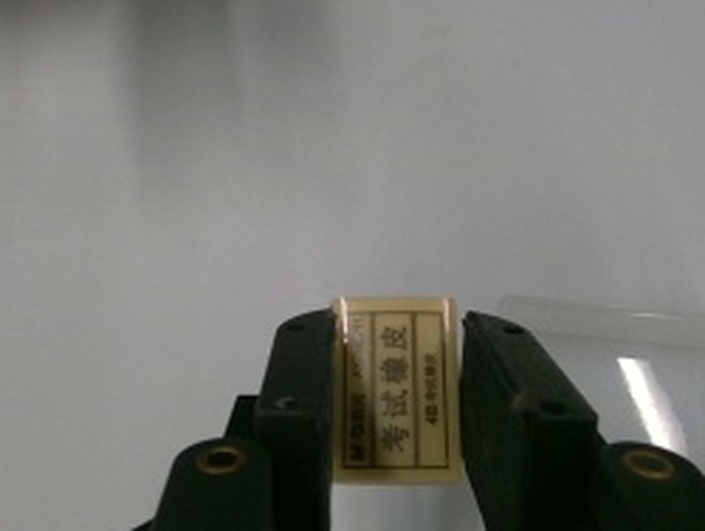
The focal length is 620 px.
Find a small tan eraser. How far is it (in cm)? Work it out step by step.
Position in the image: (399, 447)
Edges: (397, 297), (397, 481)
Size in the image = 481 - 297 = 184 px
Real size: about 2.6 cm
Distance = focal length * real size / size in the image = 620 * 2.6 / 184 = 8.8 cm
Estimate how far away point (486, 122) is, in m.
0.21
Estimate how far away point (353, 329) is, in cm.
9.1
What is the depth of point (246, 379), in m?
0.18
